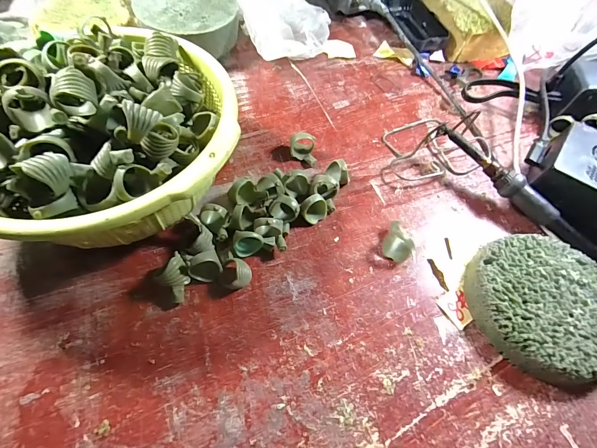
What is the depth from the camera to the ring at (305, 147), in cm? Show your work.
Opposite edges: (308, 133), (308, 167)
True size across the line of sight ≈ 3.2 cm
Apparent size = 167 − 133 = 34 px
Focal length ≈ 320 px
Distance = focal length × true size / apparent size = 320 × 3.2 / 34 = 30.1 cm
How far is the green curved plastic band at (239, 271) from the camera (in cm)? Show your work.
Opposite edges: (236, 257), (236, 289)
True size across the line of sight ≈ 2.4 cm
Apparent size = 289 − 257 = 32 px
Distance = focal length × true size / apparent size = 320 × 2.4 / 32 = 24.0 cm
